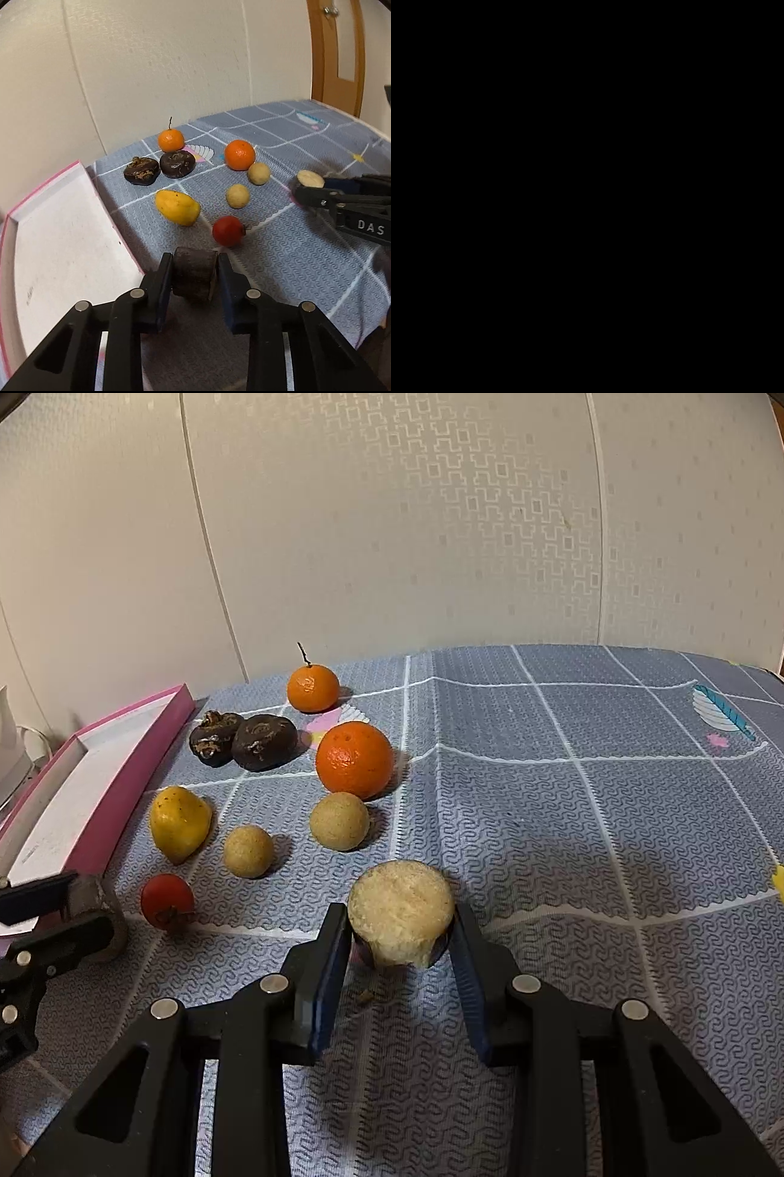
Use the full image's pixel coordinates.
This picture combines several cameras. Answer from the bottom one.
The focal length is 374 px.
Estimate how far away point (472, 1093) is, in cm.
8.6
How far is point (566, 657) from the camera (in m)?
0.304
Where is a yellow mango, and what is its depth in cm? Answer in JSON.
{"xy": [179, 823], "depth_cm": 16.8}
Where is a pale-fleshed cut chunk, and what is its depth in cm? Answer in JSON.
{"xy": [401, 912], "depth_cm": 10.8}
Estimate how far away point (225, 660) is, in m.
0.352
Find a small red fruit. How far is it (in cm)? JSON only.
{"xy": [167, 901], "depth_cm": 13.1}
